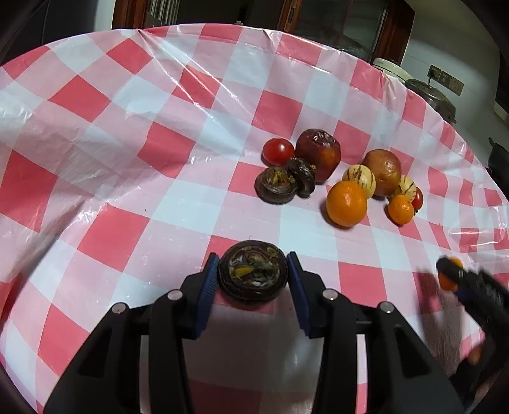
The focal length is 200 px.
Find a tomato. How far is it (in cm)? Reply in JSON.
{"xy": [278, 150], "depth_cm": 22.5}
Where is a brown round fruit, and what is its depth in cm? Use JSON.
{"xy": [317, 147], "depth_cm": 20.1}
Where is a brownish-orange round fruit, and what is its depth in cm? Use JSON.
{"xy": [345, 203], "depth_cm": 17.6}
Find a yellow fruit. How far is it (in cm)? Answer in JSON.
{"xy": [359, 174], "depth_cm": 20.6}
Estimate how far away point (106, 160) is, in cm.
13.5
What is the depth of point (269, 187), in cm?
19.1
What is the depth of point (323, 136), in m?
0.203
